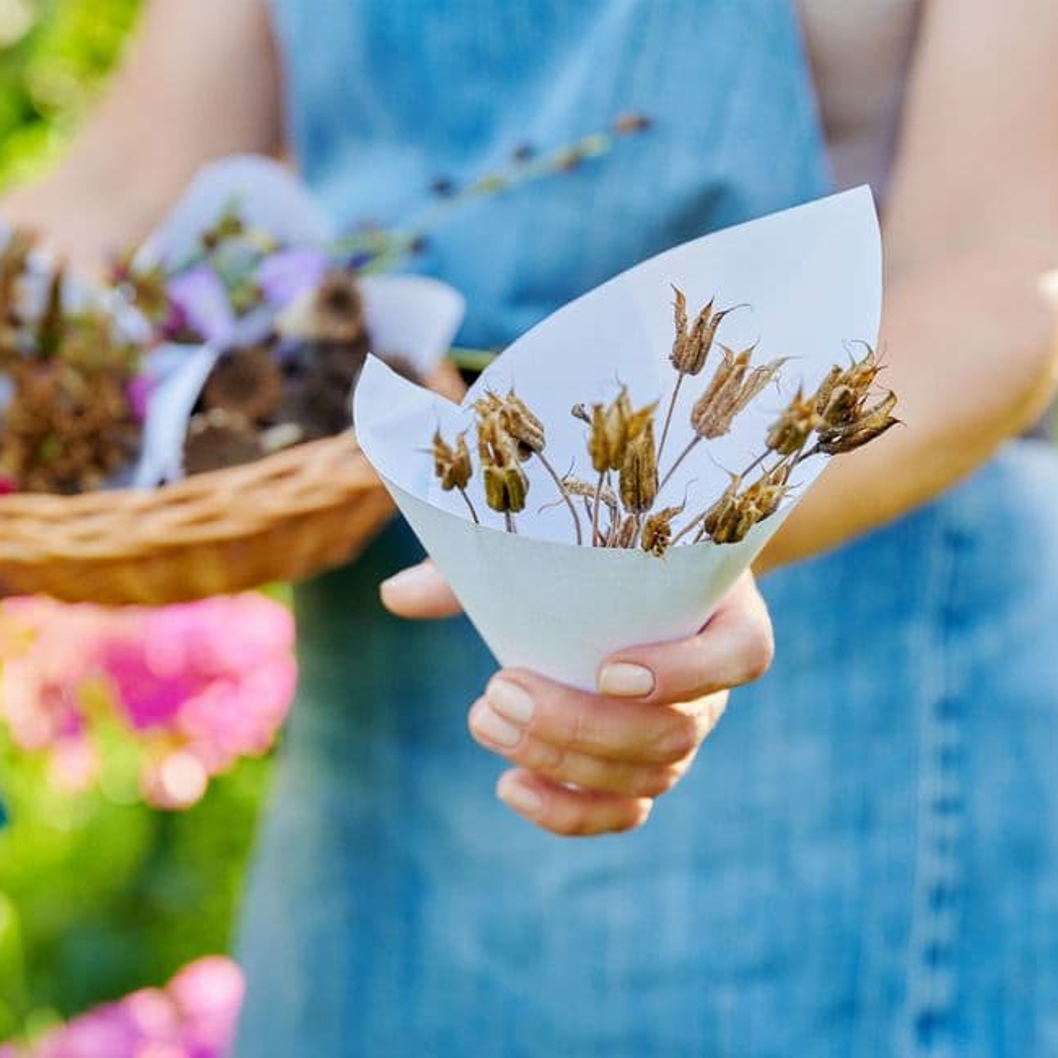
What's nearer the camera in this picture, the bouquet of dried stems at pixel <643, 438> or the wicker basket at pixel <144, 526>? The bouquet of dried stems.
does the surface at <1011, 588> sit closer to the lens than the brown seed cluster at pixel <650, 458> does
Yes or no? No.
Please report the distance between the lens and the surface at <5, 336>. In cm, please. 128.1 cm.
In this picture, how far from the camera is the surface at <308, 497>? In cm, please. 116.4 cm.
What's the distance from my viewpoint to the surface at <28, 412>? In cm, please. 124.4 cm.
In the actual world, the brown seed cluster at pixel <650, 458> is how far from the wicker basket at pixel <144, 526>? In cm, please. 33.4 cm.
